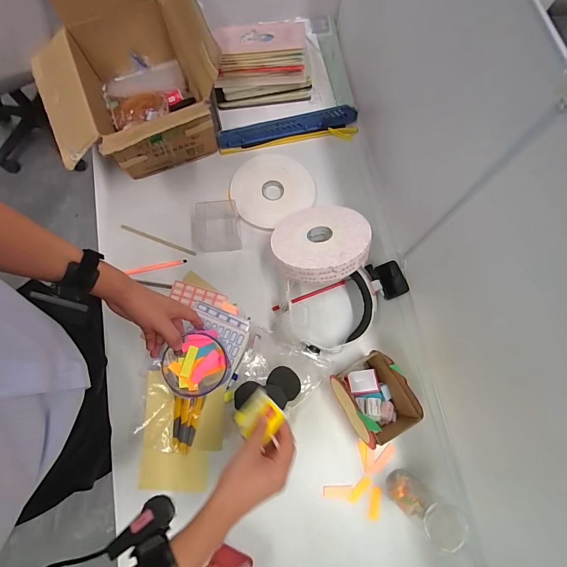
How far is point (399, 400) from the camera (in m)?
0.551
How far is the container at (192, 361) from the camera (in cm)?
56.2
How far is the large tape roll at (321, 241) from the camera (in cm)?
65.0
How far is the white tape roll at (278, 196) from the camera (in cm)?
74.2
